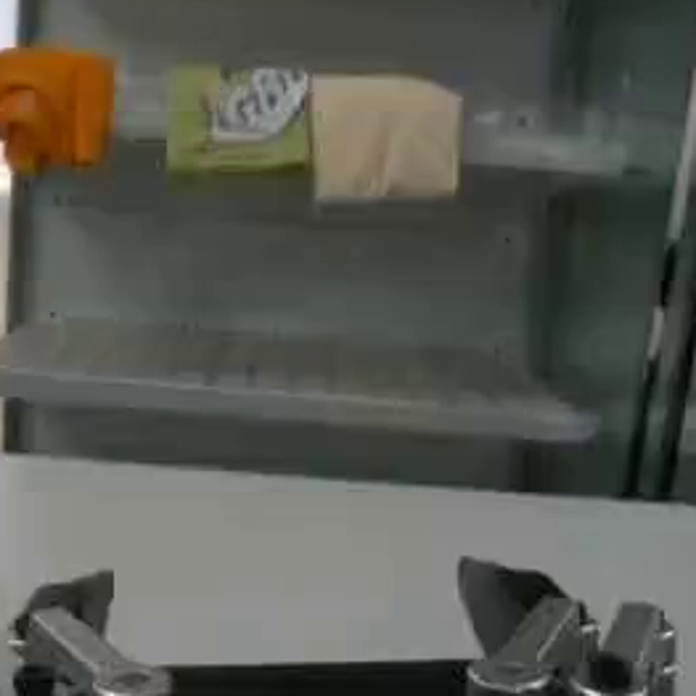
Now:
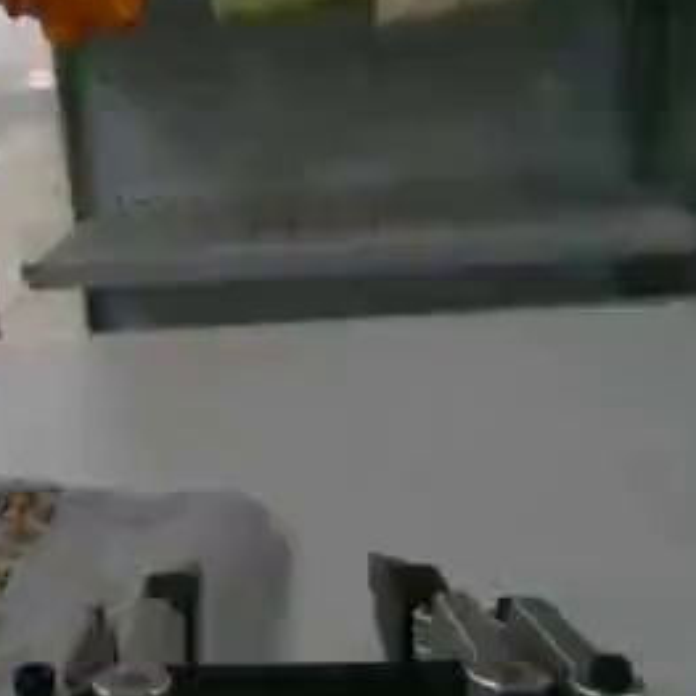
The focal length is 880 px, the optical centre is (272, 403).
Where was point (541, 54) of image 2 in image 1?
[459, 243]
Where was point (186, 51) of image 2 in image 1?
[138, 189]
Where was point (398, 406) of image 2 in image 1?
[275, 565]
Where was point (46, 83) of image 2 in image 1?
[1, 187]
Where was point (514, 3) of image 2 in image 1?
[437, 202]
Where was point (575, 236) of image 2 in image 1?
[470, 414]
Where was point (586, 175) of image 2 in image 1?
[489, 357]
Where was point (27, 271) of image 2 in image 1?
out of view
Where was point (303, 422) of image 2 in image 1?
[187, 570]
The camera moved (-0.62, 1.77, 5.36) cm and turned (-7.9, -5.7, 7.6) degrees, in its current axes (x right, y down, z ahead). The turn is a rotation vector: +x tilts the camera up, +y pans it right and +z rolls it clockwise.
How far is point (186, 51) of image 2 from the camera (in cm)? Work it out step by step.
Same point in image 1: (138, 189)
Lens distortion: small
Without the rotation = (138, 189) rotated by (7.9, 5.7, -7.6) degrees = (187, 74)
Disparity in y = 74 − 51 = 23 px
Pixels from centre = 74 − 403 = -329 px
Depth = (focal length × move down − pixels from centre × move ahead) ÷ disparity = (880 × 1.77 − (-329) × 5.36) ÷ 23 = (1557.6 − (-1763.44)) ÷ 23 = 3321.04 ÷ 23 = 144.4 cm
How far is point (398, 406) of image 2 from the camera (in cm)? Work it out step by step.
Same point in image 1: (275, 565)
Lens distortion: small
Without the rotation = (275, 565) rotated by (7.9, 5.7, -7.6) degrees = (375, 435)
Disparity in y = 435 − 406 = 29 px
Pixels from centre = 435 − 403 = 32 px
Depth = (focal length × move down − pixels from centre × move ahead) ÷ disparity = (880 × 1.77 − 32 × 5.36) ÷ 29 = (1557.6 − 171.52) ÷ 29 = 1386.08 ÷ 29 = 47.8 cm
